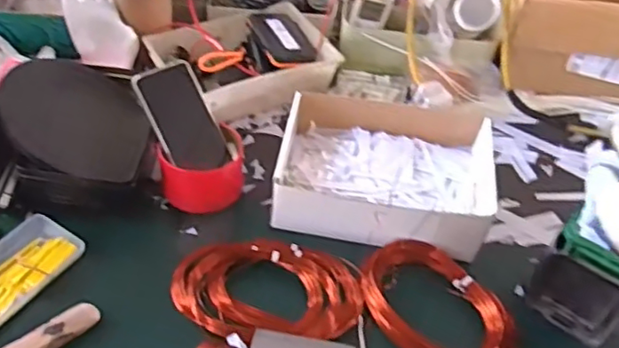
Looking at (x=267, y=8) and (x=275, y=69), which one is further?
(x=267, y=8)

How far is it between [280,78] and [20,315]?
466mm

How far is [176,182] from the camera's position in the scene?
0.714 meters

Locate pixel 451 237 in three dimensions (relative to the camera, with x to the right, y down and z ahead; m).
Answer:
(0.155, 0.073, 0.681)

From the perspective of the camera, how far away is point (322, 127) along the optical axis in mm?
826

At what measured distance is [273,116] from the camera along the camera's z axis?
885mm

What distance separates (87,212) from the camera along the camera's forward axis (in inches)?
27.26

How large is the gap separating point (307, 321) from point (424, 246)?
0.158m

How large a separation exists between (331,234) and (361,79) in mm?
331

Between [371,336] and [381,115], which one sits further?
[381,115]

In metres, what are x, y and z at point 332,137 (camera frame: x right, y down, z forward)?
(0.027, -0.046, 0.808)

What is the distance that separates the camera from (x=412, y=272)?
0.785m

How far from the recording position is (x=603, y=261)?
1.888ft

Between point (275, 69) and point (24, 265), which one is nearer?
point (24, 265)

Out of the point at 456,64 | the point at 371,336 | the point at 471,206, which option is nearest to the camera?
the point at 371,336

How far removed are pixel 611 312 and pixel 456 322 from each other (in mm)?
187

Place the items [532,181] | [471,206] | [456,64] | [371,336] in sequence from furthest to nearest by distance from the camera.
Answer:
[456,64] > [532,181] > [471,206] > [371,336]

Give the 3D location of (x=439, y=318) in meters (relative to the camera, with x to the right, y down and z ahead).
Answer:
(0.160, 0.183, 0.756)

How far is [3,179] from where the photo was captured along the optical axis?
677 millimetres

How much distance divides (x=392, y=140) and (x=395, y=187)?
85 mm

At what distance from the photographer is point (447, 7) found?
0.938 meters

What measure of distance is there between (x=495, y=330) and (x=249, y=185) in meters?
0.346

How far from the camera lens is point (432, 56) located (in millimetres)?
922
